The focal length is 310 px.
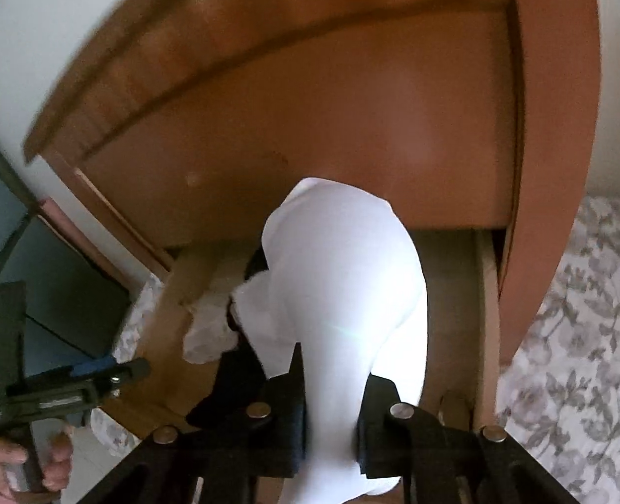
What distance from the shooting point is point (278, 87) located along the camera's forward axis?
0.493 feet

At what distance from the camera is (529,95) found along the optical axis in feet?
0.334

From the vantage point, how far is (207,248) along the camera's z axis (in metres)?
0.410

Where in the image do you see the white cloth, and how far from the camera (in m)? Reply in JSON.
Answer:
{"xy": [345, 298], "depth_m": 0.102}

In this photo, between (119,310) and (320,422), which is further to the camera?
(119,310)

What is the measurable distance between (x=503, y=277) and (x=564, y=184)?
10.4 centimetres

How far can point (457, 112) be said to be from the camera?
13.2 centimetres

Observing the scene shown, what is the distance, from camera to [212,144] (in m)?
0.196

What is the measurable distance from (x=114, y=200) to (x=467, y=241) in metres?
0.391

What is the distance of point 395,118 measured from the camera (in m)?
0.147

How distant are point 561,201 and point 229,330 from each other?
331 mm

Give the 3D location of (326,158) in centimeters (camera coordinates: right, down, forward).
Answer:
(1.0, -5.8, 18.4)

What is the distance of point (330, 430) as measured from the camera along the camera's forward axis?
0.081 meters

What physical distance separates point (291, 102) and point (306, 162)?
0.145 ft

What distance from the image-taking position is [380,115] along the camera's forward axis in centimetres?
14.9

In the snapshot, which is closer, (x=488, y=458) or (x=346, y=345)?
(x=488, y=458)

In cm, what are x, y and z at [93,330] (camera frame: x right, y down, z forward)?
(-116.2, 39.2, 128.5)

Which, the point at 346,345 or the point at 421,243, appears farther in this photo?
the point at 421,243
